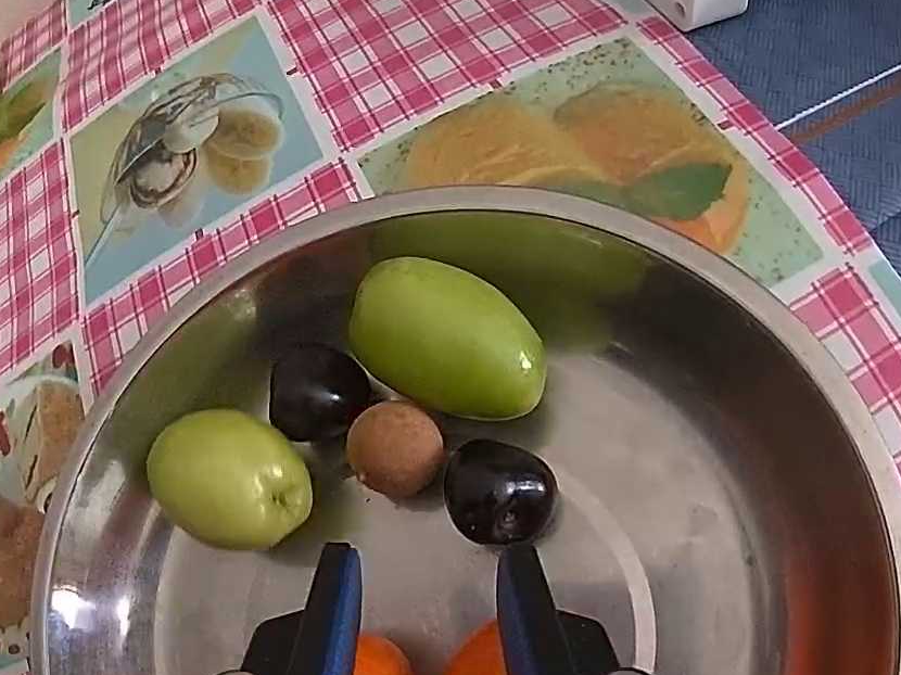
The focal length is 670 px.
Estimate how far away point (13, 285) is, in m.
0.264
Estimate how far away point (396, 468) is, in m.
0.162
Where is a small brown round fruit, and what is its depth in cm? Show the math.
Location: (392, 443)
Edges: (352, 426), (437, 469)
Apparent size = √((437 - 352)² + (469 - 426)²) = 95 px
True size ≈ 2.4 cm
Depth = focal length × true size / apparent size = 670 × 2.4 / 95 = 16.9 cm
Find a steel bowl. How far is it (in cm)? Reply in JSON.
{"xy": [736, 531], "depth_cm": 15.1}
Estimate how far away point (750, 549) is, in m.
0.148
